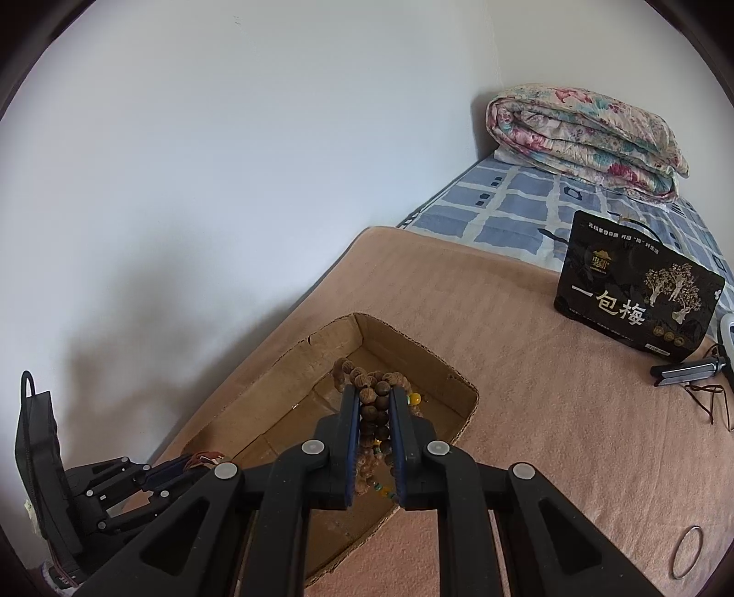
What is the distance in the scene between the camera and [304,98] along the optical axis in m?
0.304

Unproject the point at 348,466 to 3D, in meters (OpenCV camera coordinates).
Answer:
(-0.006, 0.041, 0.071)

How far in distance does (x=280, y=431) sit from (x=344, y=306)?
0.201 meters

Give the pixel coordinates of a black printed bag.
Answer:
[638,299]

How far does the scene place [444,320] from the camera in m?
0.356

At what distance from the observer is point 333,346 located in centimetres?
31.2

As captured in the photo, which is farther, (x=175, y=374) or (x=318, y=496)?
(x=175, y=374)

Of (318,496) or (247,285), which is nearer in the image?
(318,496)

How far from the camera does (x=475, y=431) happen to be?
0.252 m

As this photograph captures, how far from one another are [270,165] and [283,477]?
1.211 feet

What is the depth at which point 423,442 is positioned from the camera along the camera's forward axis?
0.265 ft

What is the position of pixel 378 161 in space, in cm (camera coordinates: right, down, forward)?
(1.8, -29.9, 47.6)

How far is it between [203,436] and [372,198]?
469mm

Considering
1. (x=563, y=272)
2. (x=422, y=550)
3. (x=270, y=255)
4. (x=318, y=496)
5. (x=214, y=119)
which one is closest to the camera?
(x=318, y=496)

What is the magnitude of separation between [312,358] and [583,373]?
0.317m

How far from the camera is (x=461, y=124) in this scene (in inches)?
26.36

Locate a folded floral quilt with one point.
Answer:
(587, 138)

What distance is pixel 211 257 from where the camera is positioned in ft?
0.997

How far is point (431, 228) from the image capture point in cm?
54.2
